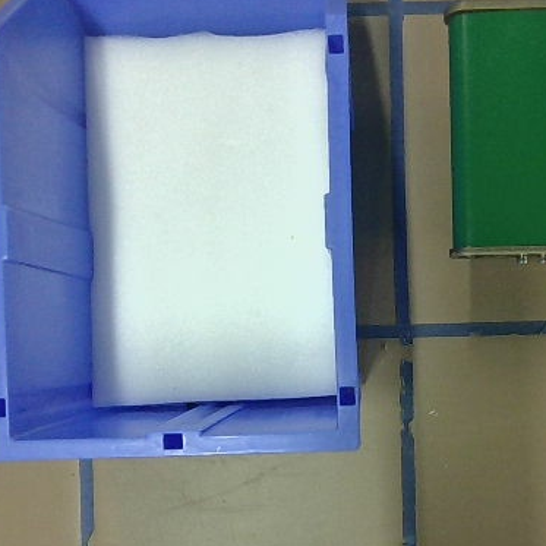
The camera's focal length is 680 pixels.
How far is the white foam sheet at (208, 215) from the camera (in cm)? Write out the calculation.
Real span ≈ 25.3 cm
Edges: (204, 34), (214, 400)
Apparent span = √((214 − 204)² + (400 − 34)²) = 366 px
Distance = focal length × real span / apparent span = 680 × 25.3 / 366 = 47.0 cm
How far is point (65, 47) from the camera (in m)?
0.441
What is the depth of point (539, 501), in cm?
50.4
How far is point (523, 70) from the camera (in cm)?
43.1
